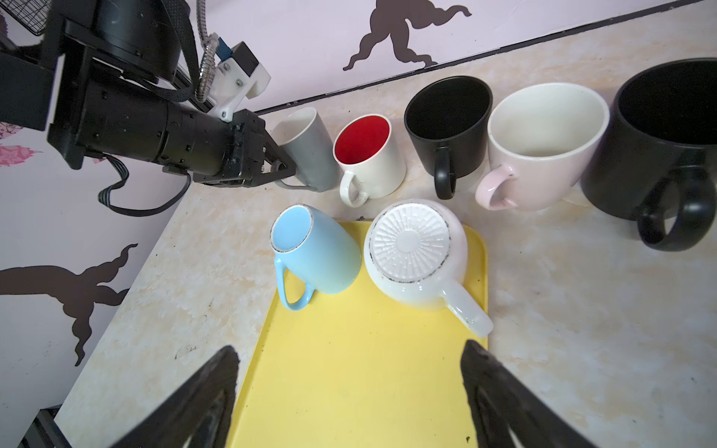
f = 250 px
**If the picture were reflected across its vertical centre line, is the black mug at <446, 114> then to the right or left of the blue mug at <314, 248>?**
left

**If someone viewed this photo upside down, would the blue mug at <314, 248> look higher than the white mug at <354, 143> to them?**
yes

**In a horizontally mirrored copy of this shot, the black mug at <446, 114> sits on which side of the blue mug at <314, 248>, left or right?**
left

